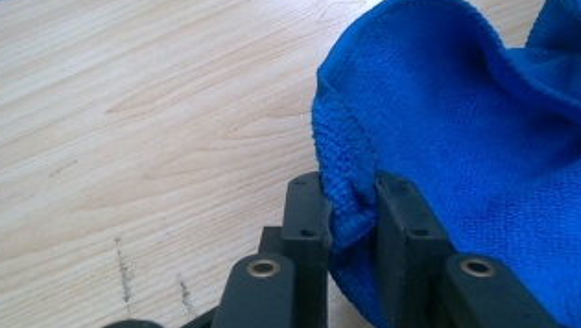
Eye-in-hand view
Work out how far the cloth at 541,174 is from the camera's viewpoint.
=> Looks like 12.7 centimeters.
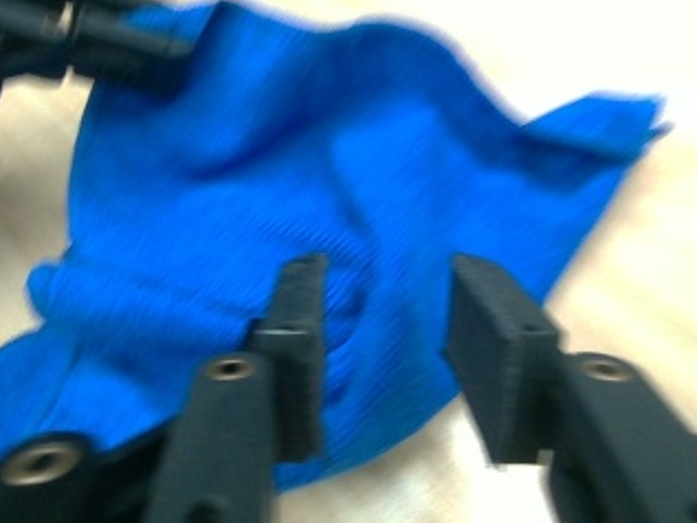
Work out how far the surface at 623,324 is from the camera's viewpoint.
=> Looks like 15.8 centimeters.
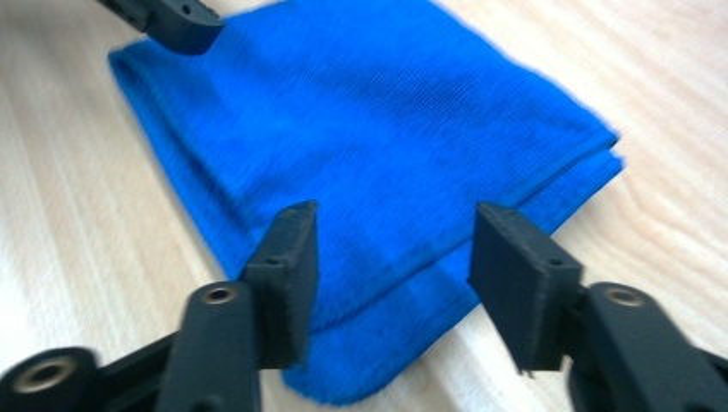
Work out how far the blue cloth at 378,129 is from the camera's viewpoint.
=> Looks like 14.9 centimeters.
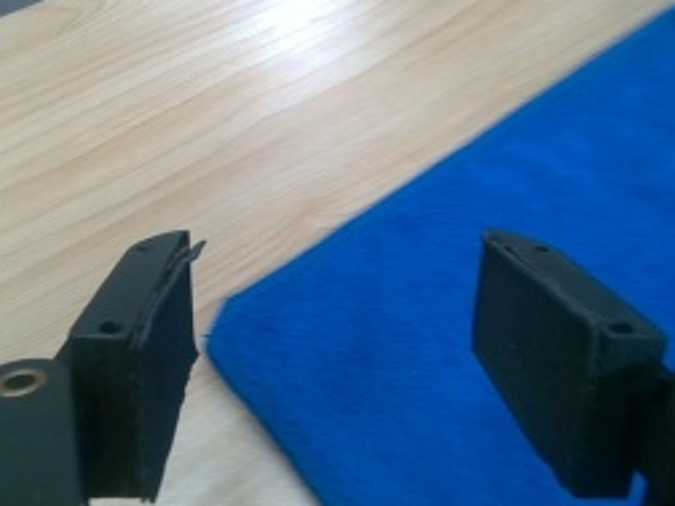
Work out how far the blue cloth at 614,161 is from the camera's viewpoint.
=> Looks like 21.3 centimeters.
